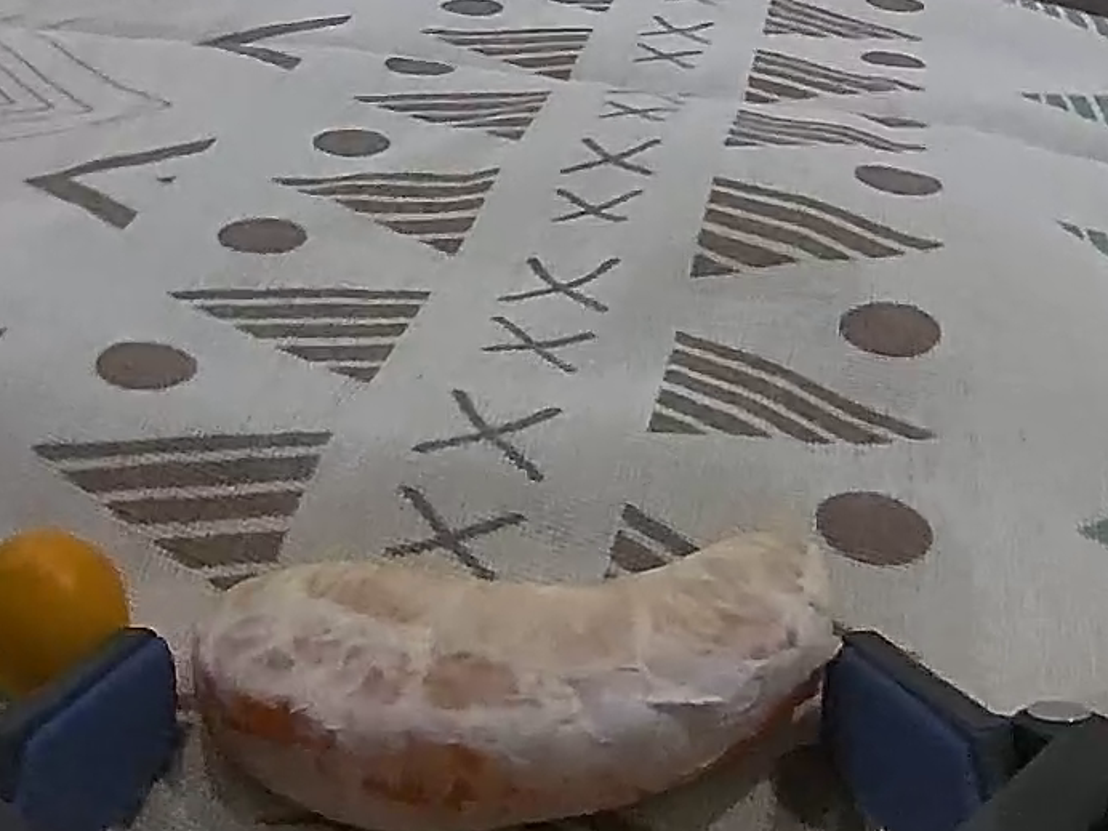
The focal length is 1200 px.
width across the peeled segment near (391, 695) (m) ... 0.03
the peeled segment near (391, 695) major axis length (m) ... 0.07
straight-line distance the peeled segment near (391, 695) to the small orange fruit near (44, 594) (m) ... 0.06
